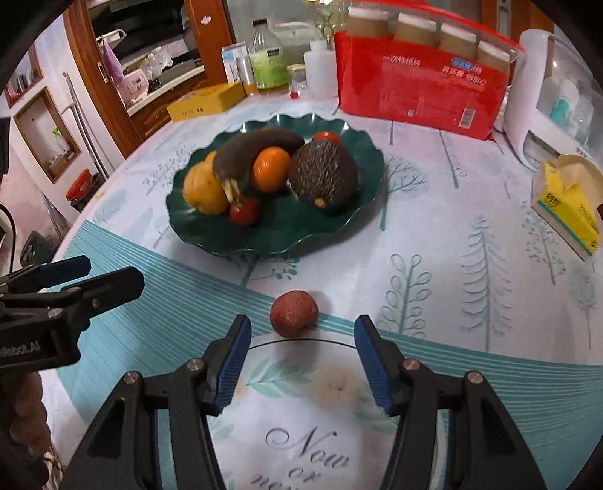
Point (276, 349) lies at roughly 153 mm from the camera.
The image puts point (239, 273) at a depth of 188 mm.
The range from the camera to point (224, 163) is 170 mm.
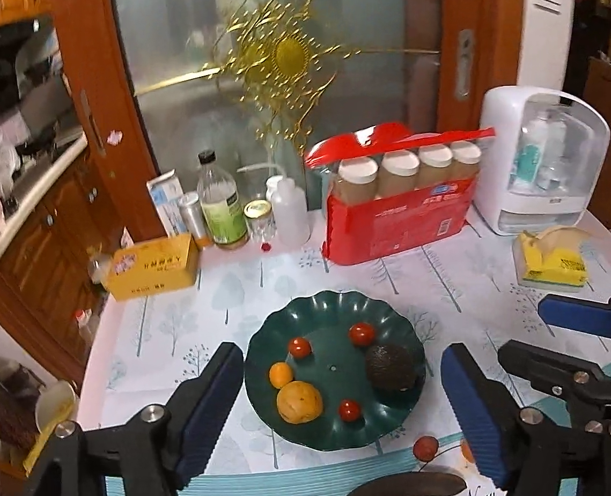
Point (365, 47) lies at roughly 524 mm from the camera.
The image puts point (233, 124) at a depth of 603 mm.
The range from the camera to point (584, 70) is 1298 mm.
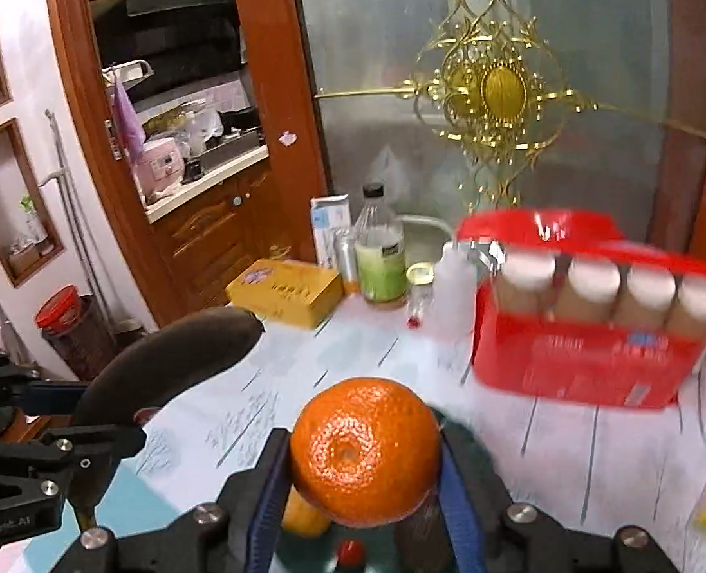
Point (191, 126) lies at roughly 1433 mm from the camera.
The image puts point (613, 307) at a depth of 322 mm.
The range from the camera to point (177, 146) is 1324 mm.
